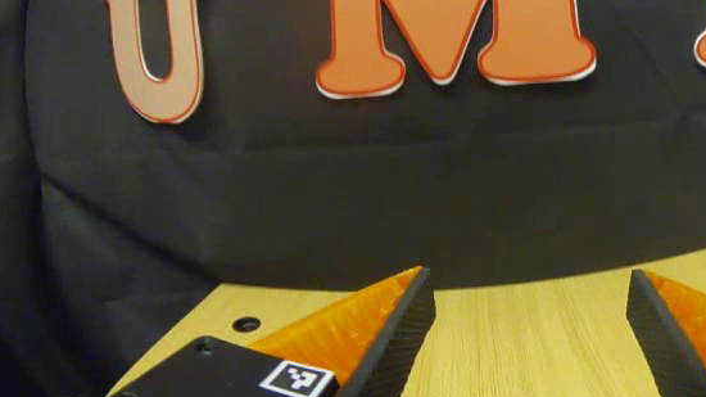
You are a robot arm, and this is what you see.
Q1. How far away from the viewer does pixel (340, 186) sit? (in inches) Just the number.
A1. 25.2

Q2. At what distance from the camera does pixel (492, 283) appear? (in inches) Just the number.
A2. 25.9

Q3. Range to pixel (625, 93)? (in inches) Just the number.
A3. 17.6

Q4. Less than 30 inches between the lens and pixel (655, 7)? Reply YES or NO.
A4. YES

Q5. How far into the scene is pixel (596, 0), counting from the camera? (in inches) Just the number.
A5. 15.4

Q6. Pixel (315, 72) is how far from pixel (340, 186)? (in inches) Just the number.
A6. 7.7

Q7. What is the distance between the camera and pixel (315, 72)? (in inches) Just the number.
A7. 21.9

Q8. what is distance of pixel (384, 95) to the camera
(in inches) Just the number.
A8. 21.3

